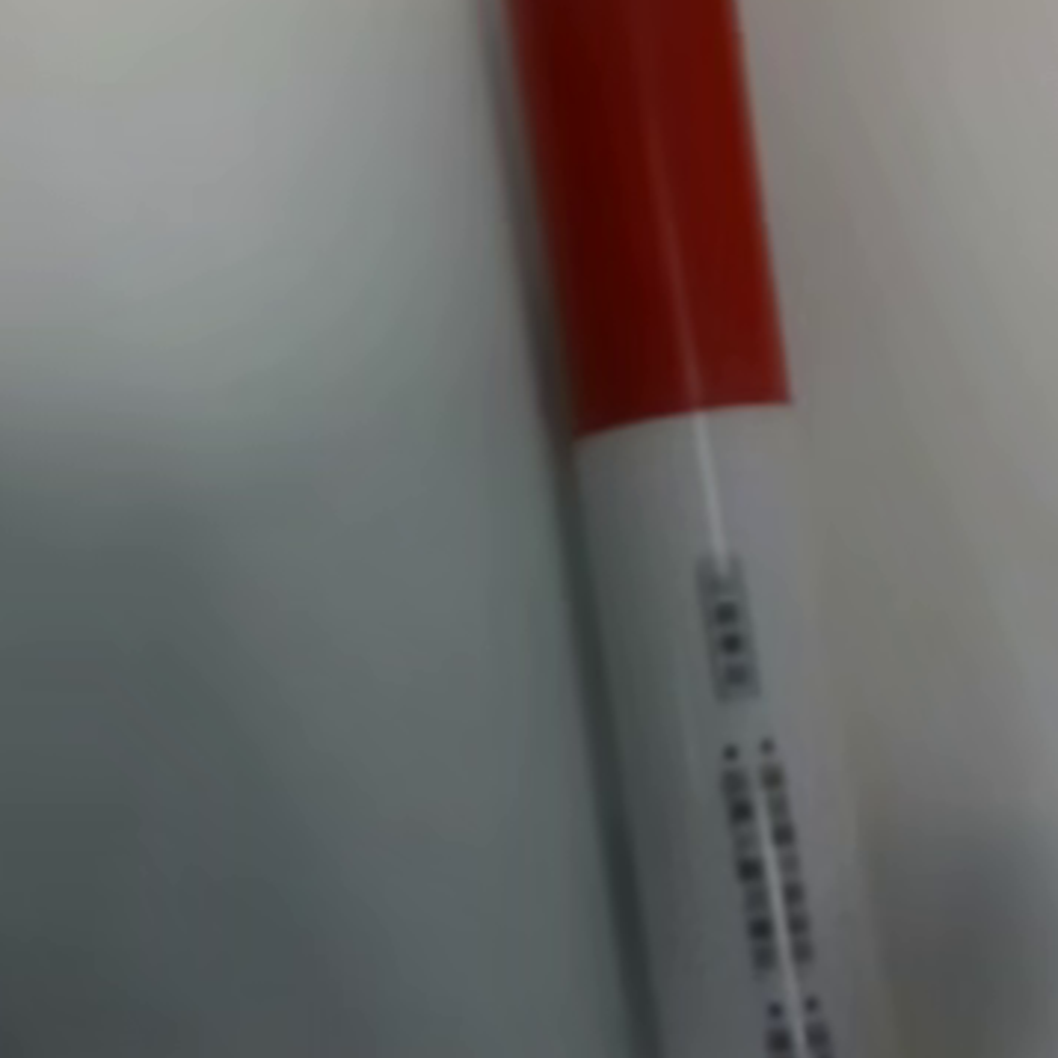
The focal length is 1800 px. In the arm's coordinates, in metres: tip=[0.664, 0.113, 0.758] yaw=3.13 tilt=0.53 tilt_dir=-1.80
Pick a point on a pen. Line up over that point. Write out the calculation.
Pen: at (709, 614)
Spot straight below the gripper: (496, 987)
Offset right in the image ≈ 0.011 m
Offset up in the image ≈ 0.025 m
Image right, in the arm's axes = (cos(yaw), sin(yaw)) = (cos(3.13), sin(3.13)) = (-1.000, 0.012)
Image up, in the arm's axes = (-sin(yaw), cos(yaw)) = (-0.012, -1.000)
Move = offset right × image right + offset up × image up = 0.011 × (-1.000, 0.012) + 0.025 × (-0.012, -1.000) = (-0.011, -0.025) m
New position = tip + move = (0.664, 0.113) + (-0.011, -0.025) = (0.653, 0.088) m
Length of the move = √((-0.011)² + (-0.025)²) = 0.027 m
Lined up to begin with (within 0.02 m)? 0.027 ≥ 0.02, so no
